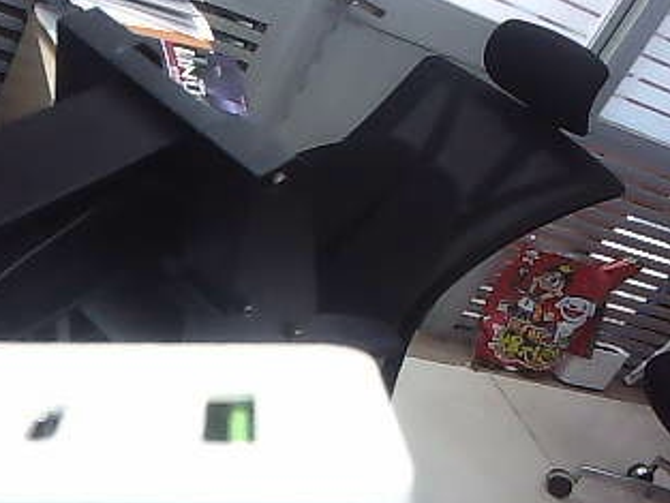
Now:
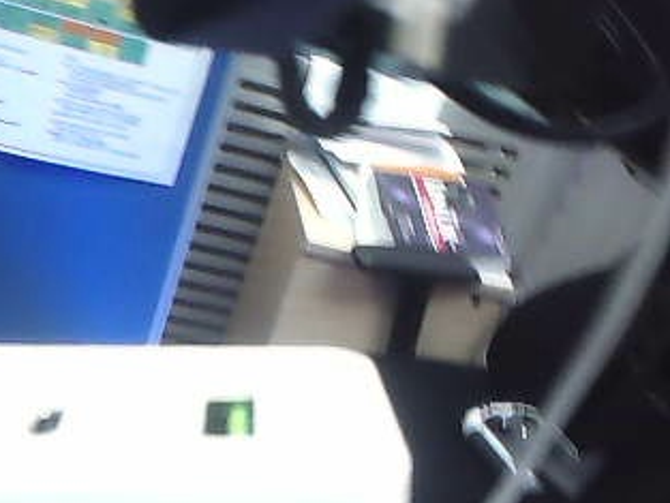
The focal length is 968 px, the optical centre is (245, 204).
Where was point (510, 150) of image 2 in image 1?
[259, 22]
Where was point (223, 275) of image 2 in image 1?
out of view
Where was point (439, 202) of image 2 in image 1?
[187, 68]
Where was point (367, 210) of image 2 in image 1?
hidden
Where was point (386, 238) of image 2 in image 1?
hidden
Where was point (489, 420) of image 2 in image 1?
hidden
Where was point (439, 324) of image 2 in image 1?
hidden
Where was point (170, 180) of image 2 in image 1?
out of view
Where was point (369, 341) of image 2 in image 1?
hidden
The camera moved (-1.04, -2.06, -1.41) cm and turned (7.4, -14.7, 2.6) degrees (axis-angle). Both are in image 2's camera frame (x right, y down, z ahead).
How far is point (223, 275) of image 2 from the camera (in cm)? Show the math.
Same point in image 1: out of view, so can't triangulate
Depth by eye ~ 204.3 cm
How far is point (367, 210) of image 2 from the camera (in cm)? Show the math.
Same point in image 1: hidden, so can't triangulate
Depth by eye ~ 177.8 cm
